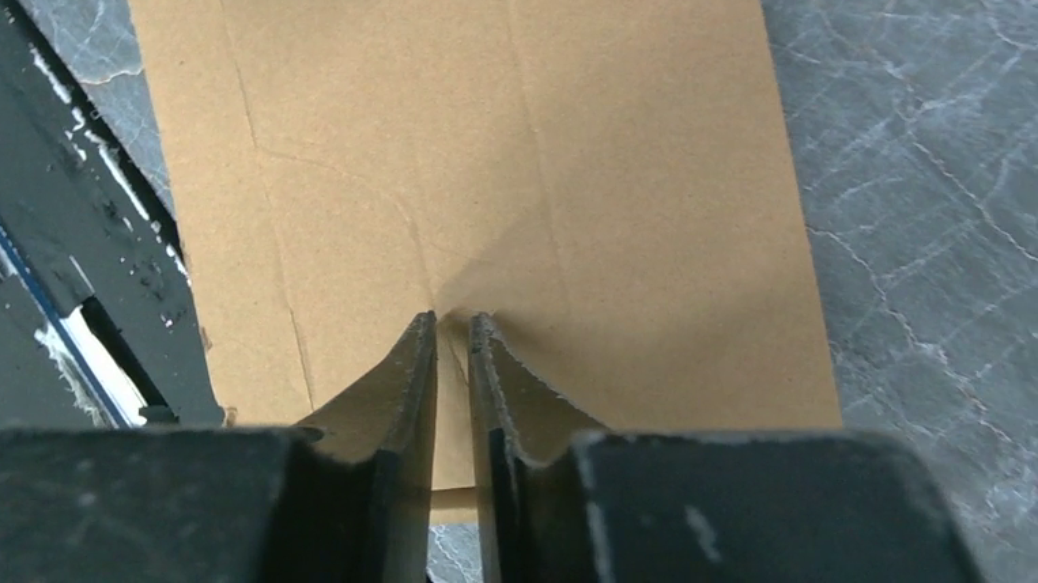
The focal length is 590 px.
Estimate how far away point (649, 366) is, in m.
0.140
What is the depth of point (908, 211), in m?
0.152
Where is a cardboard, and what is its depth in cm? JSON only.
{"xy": [471, 108], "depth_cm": 14.7}
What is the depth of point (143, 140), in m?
0.213
